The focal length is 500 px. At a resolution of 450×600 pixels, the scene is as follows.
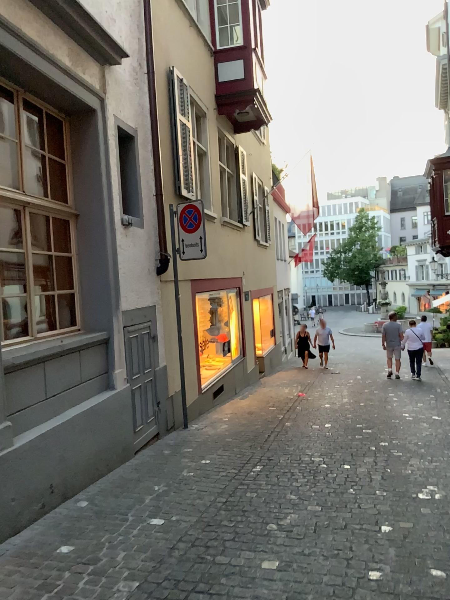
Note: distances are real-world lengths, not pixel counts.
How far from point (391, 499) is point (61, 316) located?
11.2 ft

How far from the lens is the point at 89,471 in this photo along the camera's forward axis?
453 centimetres

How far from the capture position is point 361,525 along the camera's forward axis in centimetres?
352

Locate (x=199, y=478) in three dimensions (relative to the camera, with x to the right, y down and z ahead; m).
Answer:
(-0.23, 1.72, 4.66)

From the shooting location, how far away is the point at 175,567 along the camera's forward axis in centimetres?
302

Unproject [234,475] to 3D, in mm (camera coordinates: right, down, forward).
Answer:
(97, 1710, 4691)

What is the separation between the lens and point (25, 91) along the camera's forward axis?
4.57 metres

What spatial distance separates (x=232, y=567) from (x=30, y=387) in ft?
6.59

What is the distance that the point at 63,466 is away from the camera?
161 inches

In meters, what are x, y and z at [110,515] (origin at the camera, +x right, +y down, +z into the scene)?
(-0.87, 1.69, 3.81)

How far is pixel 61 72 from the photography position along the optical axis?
442 centimetres

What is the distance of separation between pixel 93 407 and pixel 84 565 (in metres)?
1.76

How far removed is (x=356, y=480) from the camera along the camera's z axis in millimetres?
4441

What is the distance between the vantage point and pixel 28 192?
4.68 metres

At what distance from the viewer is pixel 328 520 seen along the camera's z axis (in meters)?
3.61
